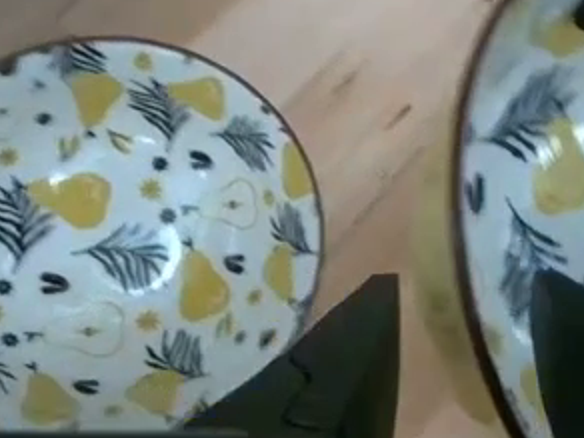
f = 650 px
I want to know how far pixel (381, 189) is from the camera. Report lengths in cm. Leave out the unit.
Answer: 27.5
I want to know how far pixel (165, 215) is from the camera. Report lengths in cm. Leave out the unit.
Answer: 25.2
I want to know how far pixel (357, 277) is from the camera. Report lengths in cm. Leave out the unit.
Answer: 26.9
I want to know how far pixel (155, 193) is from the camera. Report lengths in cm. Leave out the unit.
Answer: 25.1
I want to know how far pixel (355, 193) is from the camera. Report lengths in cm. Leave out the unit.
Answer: 27.3
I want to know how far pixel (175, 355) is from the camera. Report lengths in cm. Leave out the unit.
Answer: 23.0
